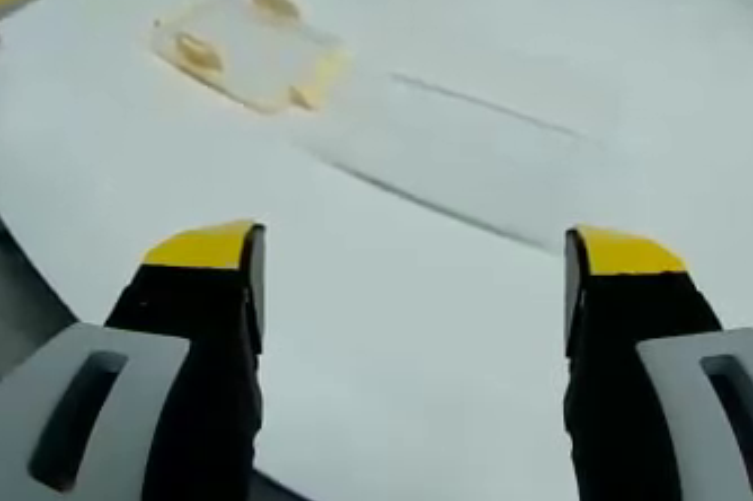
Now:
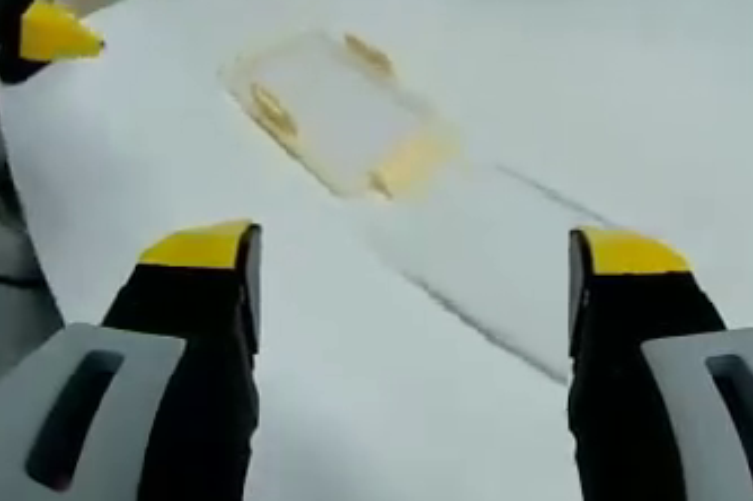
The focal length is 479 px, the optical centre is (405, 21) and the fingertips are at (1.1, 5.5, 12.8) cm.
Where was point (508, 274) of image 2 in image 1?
[433, 156]
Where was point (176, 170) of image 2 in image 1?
[116, 120]
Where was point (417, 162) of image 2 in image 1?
[331, 81]
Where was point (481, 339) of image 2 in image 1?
[416, 207]
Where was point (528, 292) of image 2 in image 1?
[455, 168]
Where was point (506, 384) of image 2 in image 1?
[448, 240]
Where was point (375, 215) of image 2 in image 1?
[298, 123]
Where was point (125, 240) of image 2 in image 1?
[77, 185]
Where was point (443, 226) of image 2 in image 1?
[362, 126]
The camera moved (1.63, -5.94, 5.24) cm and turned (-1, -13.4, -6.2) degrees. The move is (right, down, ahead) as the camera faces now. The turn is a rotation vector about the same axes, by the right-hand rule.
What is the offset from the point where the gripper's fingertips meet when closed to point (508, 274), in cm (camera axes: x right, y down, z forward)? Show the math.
Match in image 1: (433, 156)
Lens distortion: too large to triangulate
Depth ~ 24.8 cm
Right of the camera ~ 6.0 cm
Down from the camera ~ 14.8 cm
Offset = (right, down, depth) - fingertips = (6.0, 14.8, 24.8) - (1.1, 5.5, 12.8) = (4.9, 9.3, 12.0) cm
Is that point where the fingertips would close? no
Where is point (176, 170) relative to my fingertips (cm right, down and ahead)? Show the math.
Match in image 1: (116, 120)
Lens distortion: too large to triangulate
Depth ~ 30.4 cm
Right of the camera ~ -16.4 cm
Down from the camera ~ 10.7 cm
Offset = (right, down, depth) - fingertips = (-16.4, 10.7, 30.4) - (1.1, 5.5, 12.8) = (-17.5, 5.2, 17.6) cm
Is that point where the fingertips would close? no
